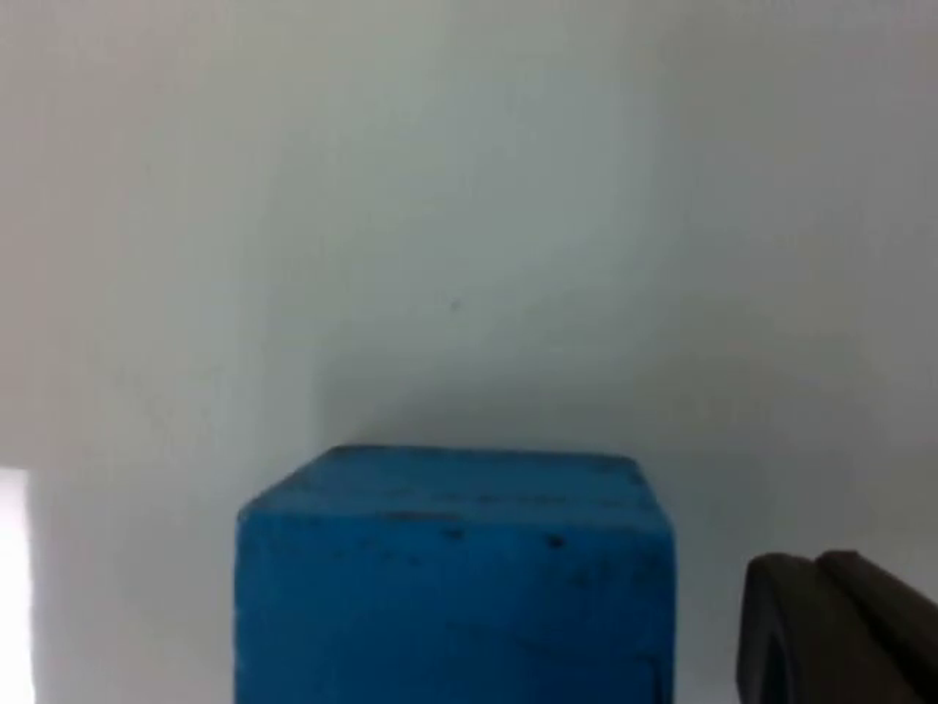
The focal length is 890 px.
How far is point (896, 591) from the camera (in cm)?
10.4
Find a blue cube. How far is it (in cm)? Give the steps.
Position in the image: (408, 575)
Edges: (236, 575), (674, 575)
Size in the image = 674 - 236 = 438 px
Actual size ~ 4.9 cm
Depth = focal length * actual size / size in the image = 890 * 4.9 / 438 = 10.0 cm
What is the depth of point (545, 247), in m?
0.15
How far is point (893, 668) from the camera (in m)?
0.09
